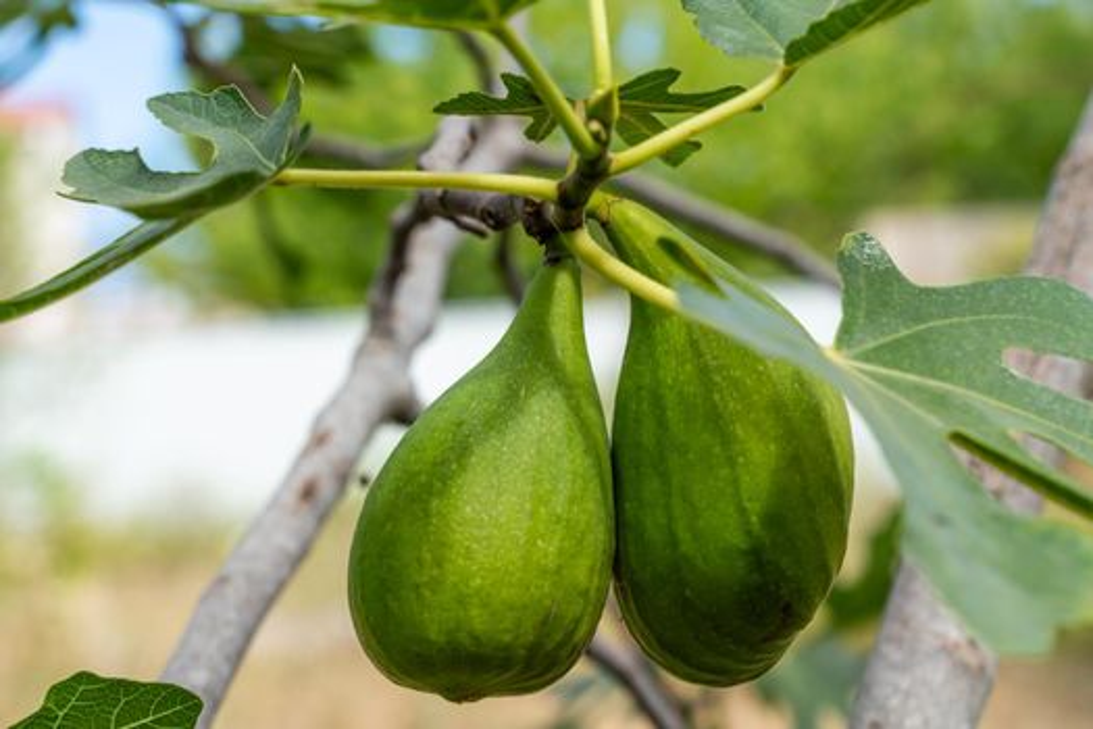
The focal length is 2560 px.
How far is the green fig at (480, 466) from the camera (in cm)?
42.7
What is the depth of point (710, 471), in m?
0.432
